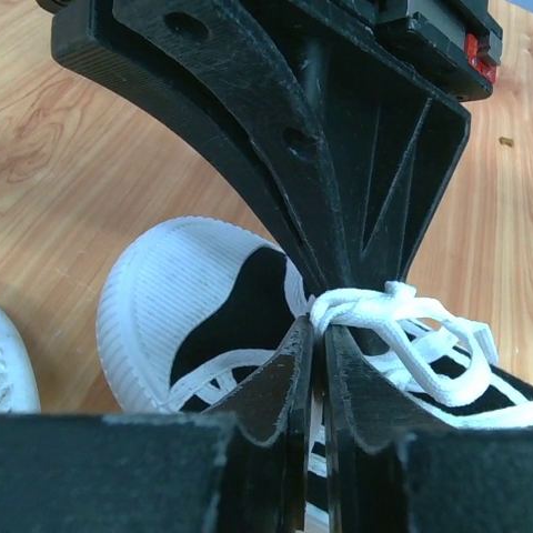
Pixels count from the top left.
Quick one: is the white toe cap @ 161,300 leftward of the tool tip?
yes
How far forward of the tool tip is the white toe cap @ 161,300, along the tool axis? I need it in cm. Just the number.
2
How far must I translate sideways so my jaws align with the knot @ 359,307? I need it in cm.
right by 1
